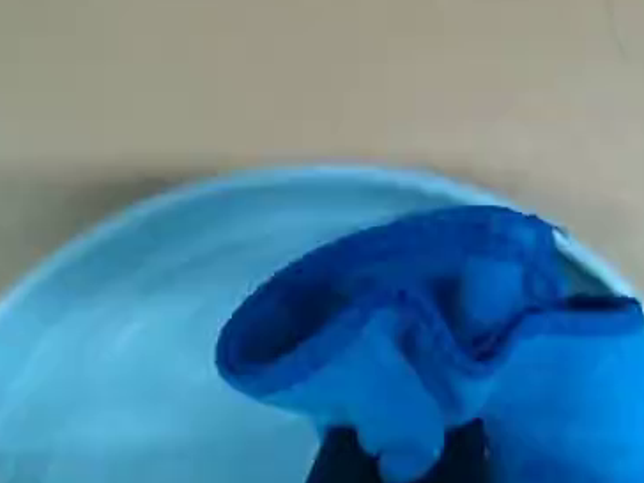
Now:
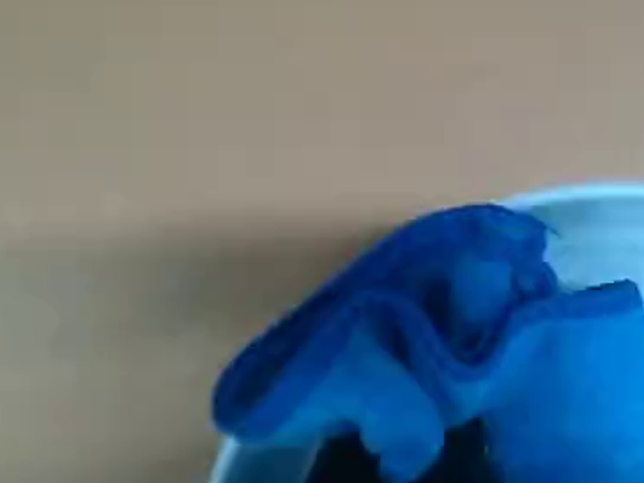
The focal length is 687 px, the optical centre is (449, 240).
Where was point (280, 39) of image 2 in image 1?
out of view
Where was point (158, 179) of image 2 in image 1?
out of view
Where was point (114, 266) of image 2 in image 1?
out of view
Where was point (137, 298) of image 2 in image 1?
out of view
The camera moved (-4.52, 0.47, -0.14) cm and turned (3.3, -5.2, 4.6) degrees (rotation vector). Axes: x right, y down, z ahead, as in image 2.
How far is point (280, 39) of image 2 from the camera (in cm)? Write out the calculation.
Match in image 1: out of view, so can't triangulate
Depth by eye ≈ 18.2 cm
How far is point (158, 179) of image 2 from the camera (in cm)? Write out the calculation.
Match in image 1: out of view, so can't triangulate
Depth by eye ≈ 18.1 cm
